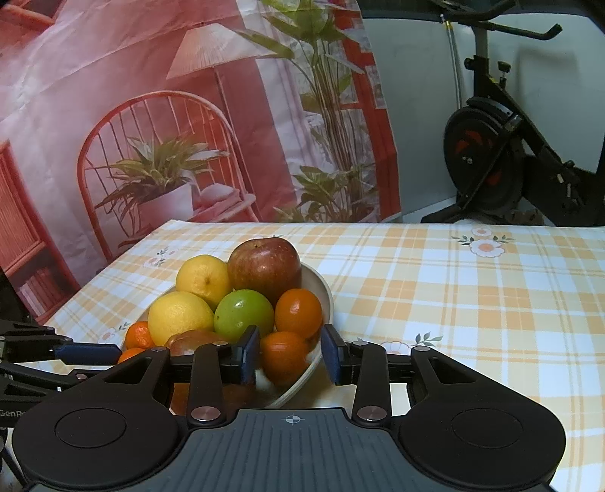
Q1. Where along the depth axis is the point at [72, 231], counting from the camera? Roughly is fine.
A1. 55 cm.

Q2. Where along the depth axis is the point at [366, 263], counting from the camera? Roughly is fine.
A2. 28 cm.

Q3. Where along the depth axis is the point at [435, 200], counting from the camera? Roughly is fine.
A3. 133 cm.

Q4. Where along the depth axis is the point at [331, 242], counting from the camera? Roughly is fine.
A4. 34 cm.

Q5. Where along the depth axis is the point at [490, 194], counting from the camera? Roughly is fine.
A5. 95 cm.

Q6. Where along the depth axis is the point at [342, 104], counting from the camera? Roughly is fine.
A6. 71 cm.

